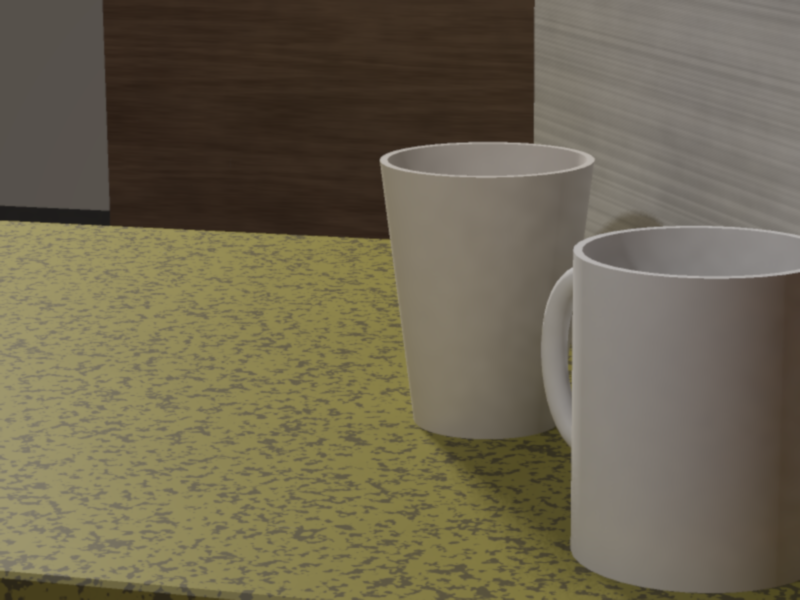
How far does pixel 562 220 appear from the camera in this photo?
0.960m

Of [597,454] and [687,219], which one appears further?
[687,219]

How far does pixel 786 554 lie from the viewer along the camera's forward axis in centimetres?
80.1

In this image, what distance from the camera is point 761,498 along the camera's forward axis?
79.1cm

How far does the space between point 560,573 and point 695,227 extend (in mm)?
138

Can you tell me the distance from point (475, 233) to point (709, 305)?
0.631 feet

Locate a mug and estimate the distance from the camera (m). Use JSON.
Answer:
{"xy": [681, 405], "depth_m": 0.782}

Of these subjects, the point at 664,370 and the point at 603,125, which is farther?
the point at 603,125

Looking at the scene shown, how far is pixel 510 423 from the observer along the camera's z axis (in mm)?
978

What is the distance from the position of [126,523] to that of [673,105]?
306 mm

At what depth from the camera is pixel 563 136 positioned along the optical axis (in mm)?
1126

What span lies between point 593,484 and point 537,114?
0.378 metres

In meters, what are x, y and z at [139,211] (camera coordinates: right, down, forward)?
(-0.189, -0.064, 1.705)

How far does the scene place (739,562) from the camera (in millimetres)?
794

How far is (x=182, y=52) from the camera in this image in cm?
166.9

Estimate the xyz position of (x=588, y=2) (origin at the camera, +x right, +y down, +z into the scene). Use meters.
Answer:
(0.087, -0.137, 1.085)

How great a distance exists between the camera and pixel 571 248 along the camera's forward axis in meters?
0.971

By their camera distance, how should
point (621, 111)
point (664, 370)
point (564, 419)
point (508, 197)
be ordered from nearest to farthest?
point (664, 370) < point (564, 419) < point (508, 197) < point (621, 111)
